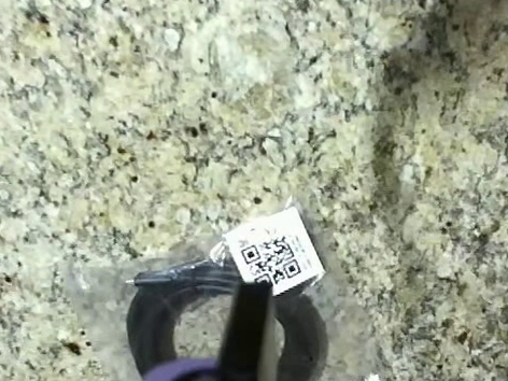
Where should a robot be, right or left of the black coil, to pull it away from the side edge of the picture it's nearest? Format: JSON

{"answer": "right"}

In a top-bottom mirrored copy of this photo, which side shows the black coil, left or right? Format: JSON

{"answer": "left"}

